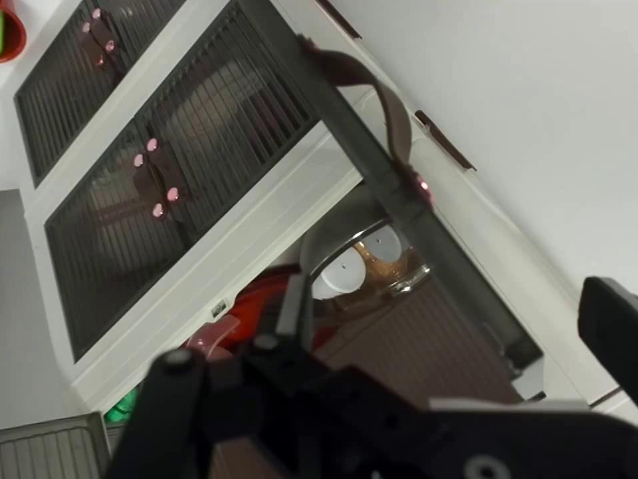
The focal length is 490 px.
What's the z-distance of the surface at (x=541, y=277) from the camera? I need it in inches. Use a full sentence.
The distance between the lens and the surface at (x=541, y=277) is 12.0 inches.
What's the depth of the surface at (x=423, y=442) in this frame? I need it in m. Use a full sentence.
Seen from the camera, the surface at (x=423, y=442) lies at a depth of 0.077 metres.
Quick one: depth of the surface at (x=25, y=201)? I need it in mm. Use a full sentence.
In this image, the depth of the surface at (x=25, y=201) is roughly 752 millimetres.
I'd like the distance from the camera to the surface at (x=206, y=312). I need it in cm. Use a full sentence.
In this image, the depth of the surface at (x=206, y=312) is roughly 45.5 centimetres.
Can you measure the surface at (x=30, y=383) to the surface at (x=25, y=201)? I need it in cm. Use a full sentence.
Between the surface at (x=30, y=383) and the surface at (x=25, y=201), the distance is 85.2 centimetres.
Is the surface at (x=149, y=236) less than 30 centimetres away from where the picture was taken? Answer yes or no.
no
